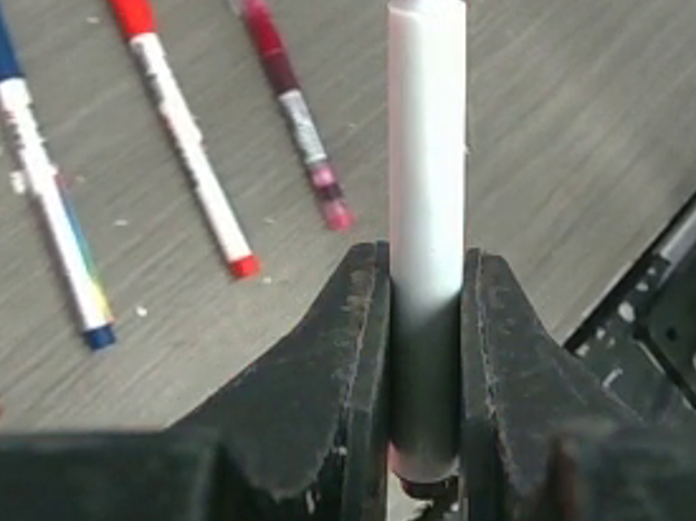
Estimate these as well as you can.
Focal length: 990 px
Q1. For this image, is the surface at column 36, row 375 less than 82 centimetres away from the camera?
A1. Yes.

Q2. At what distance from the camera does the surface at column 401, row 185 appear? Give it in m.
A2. 0.118

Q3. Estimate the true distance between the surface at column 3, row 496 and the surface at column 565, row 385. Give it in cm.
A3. 6.6

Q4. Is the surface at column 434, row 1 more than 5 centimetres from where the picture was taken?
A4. Yes.

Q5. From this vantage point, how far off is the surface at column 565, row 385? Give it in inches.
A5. 3.7

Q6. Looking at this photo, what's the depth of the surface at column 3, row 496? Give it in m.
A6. 0.036

